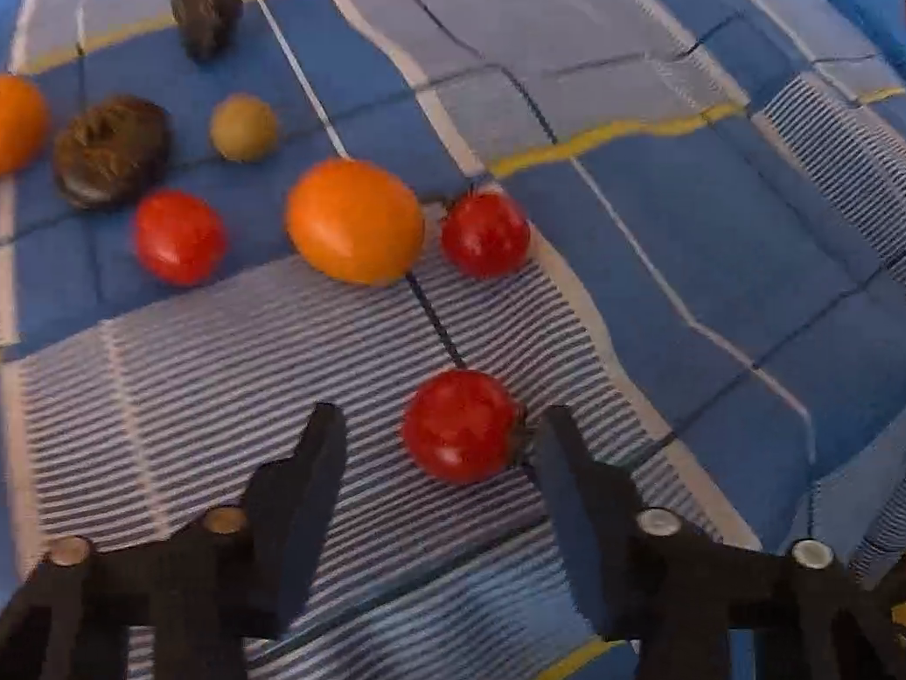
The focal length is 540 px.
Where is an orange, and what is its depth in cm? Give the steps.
Pixel: (353, 217)
Endpoints: (292, 190), (418, 253)
Size in pixels = sqrt((418 - 292)^2 + (253 - 190)^2) = 141 px
True size ≈ 3.9 cm
Distance from the camera = focal length * true size / size in pixels = 540 * 3.9 / 141 = 14.9 cm
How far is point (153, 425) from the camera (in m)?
0.127
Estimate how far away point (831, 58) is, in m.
0.306
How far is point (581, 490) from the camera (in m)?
0.084
